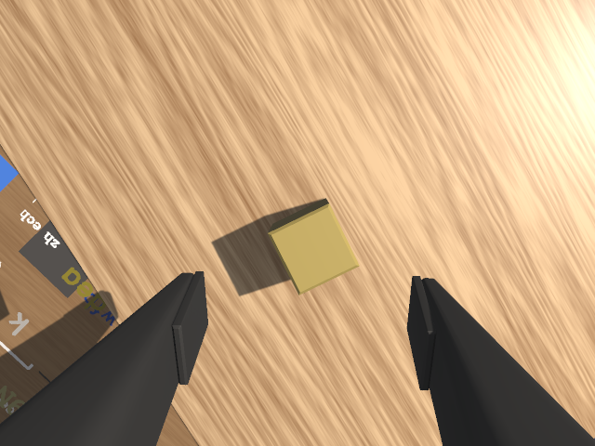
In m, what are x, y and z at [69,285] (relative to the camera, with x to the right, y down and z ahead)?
(-0.117, 0.032, 0.283)

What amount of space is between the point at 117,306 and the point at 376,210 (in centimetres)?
14.3

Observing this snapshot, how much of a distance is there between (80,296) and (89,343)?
25mm

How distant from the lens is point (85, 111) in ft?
0.892

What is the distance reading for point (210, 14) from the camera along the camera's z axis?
0.266 metres

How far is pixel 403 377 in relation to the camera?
0.933 feet

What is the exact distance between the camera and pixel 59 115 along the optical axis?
0.272m

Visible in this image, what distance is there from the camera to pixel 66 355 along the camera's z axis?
0.941 feet

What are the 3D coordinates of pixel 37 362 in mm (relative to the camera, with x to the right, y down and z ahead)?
(-135, 73, 287)

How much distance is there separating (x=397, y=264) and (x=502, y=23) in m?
0.132

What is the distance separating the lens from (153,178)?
0.902 feet

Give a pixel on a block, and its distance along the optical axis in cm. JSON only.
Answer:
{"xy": [312, 246], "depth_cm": 23.6}

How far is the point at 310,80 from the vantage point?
26.8cm

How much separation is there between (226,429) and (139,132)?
6.36 inches

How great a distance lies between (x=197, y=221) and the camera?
10.90 inches
